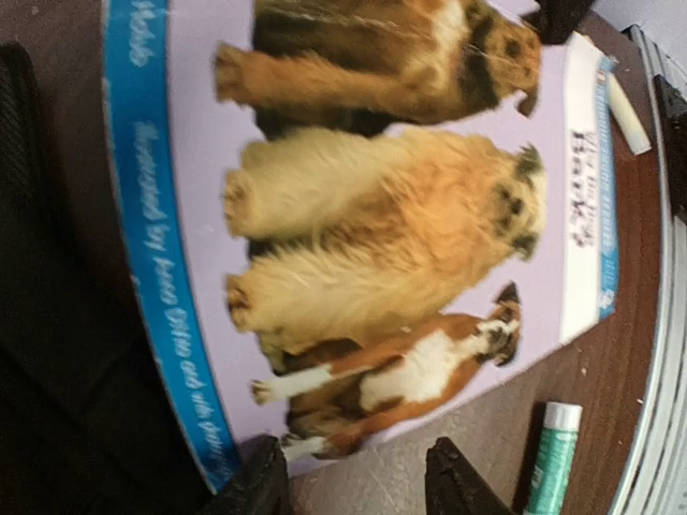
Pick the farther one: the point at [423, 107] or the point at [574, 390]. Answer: the point at [574, 390]
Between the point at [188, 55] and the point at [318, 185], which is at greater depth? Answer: the point at [318, 185]
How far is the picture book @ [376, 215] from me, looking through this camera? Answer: 93 mm
